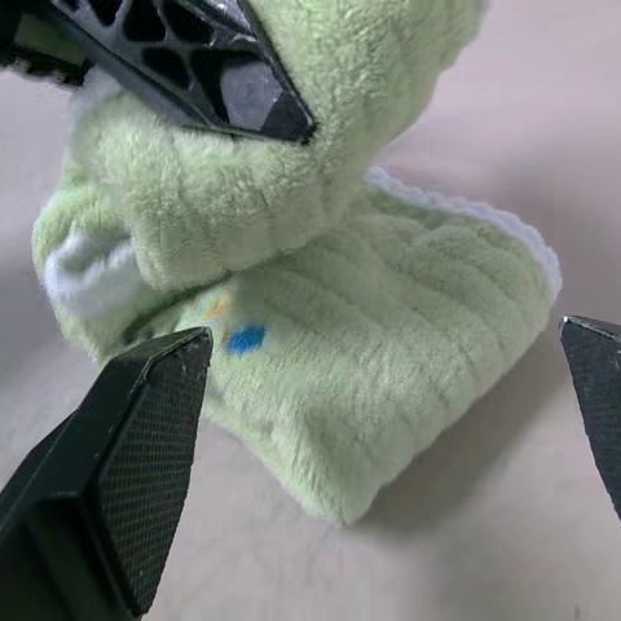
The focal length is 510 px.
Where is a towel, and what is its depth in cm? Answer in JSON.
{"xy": [368, 303], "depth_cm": 14.8}
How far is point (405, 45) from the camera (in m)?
0.09
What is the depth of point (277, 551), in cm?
13.9
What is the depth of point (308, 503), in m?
0.13
